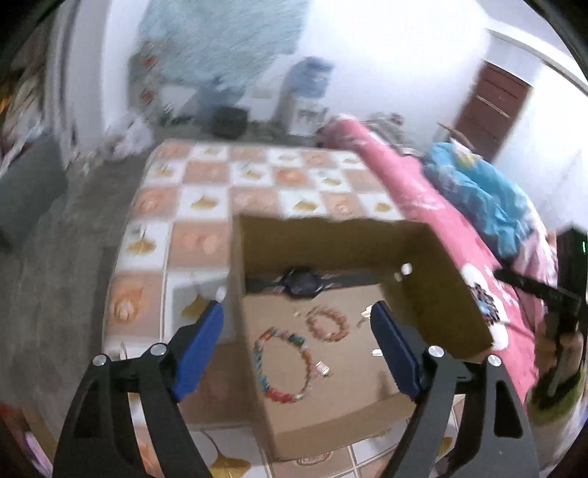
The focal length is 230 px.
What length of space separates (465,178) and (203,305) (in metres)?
0.885

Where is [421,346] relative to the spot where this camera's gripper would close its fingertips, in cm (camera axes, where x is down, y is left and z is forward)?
(0.4, -5.0, -5.8)

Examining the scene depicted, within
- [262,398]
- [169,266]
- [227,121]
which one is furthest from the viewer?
[227,121]

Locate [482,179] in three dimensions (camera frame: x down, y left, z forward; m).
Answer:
(-0.264, -0.731, 0.619)

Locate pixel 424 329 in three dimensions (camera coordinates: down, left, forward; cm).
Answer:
(13.4, -21.4, 30.9)

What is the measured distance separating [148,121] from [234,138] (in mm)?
780

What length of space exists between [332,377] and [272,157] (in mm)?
504

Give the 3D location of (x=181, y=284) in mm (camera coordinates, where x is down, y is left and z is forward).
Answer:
(48, 149, 271)

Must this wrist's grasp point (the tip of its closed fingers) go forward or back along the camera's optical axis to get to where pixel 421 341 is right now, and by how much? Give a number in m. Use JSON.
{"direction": "back", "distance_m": 0.055}

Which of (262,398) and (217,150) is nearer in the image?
(262,398)

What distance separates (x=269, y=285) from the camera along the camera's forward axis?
0.984 feet

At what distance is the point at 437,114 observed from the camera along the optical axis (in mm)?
1998

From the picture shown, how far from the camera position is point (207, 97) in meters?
1.480

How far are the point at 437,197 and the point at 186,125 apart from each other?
6.192 feet

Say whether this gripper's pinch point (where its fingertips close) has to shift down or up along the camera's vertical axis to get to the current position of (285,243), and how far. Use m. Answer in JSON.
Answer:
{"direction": "up", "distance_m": 0.040}

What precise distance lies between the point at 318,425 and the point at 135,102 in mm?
2119

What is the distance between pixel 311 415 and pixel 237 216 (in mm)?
238

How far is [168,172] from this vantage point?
40.8 cm

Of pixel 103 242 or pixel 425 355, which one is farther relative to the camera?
pixel 103 242

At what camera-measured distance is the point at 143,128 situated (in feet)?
3.920

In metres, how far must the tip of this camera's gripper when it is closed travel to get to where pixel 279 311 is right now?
0.164

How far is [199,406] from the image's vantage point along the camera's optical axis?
183mm

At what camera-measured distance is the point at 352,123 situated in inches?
31.78

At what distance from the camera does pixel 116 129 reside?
100.7 centimetres

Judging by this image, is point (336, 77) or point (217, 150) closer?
point (217, 150)

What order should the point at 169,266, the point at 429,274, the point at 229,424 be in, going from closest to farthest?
the point at 229,424 → the point at 169,266 → the point at 429,274

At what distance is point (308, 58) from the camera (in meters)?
1.369
